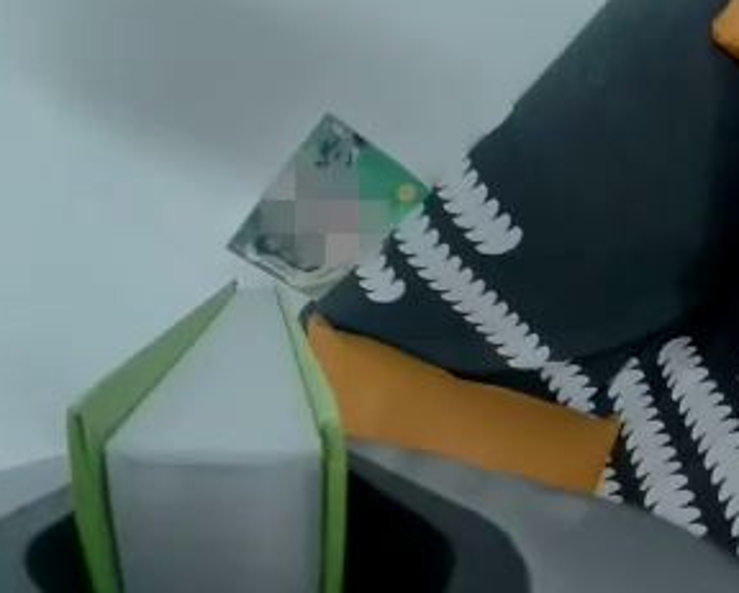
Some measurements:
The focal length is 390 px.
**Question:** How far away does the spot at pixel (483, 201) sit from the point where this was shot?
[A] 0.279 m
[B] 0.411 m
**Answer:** B

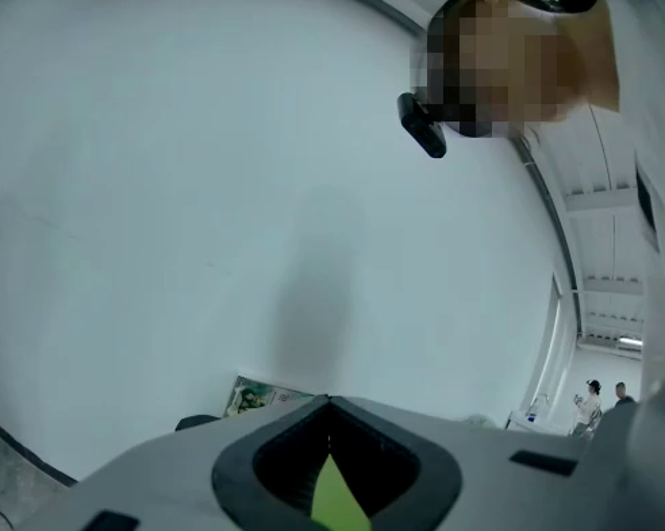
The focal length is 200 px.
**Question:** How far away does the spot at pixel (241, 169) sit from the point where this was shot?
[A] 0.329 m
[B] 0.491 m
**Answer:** B

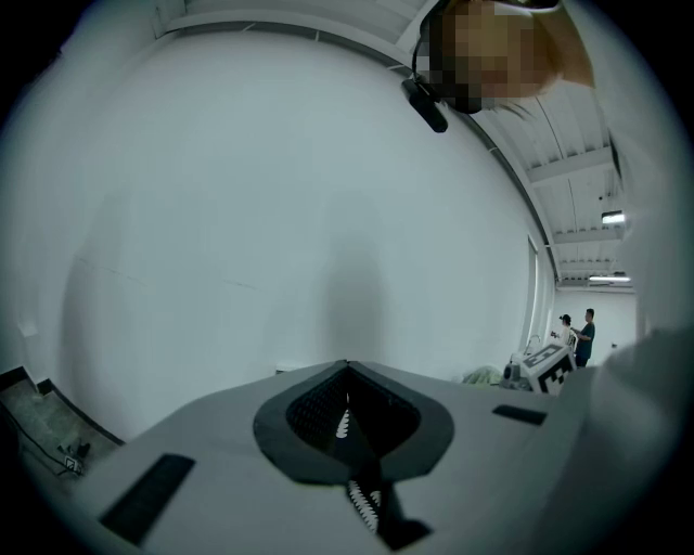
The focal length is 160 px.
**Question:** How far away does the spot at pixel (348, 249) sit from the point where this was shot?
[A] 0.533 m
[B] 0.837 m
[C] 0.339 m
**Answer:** A

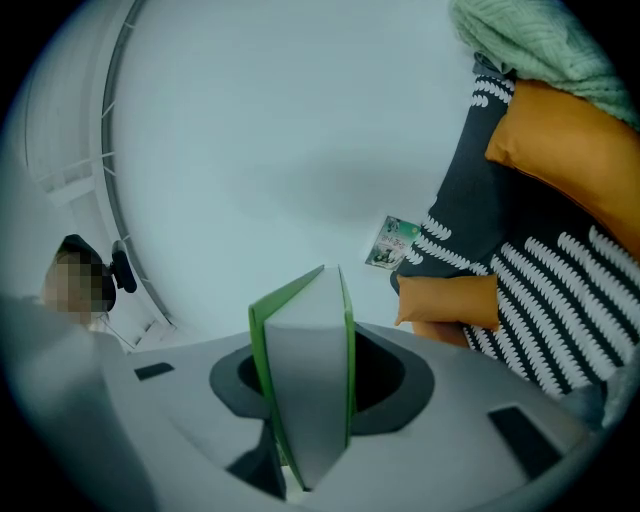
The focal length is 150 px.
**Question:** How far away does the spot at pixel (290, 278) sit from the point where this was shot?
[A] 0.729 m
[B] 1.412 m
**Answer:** A

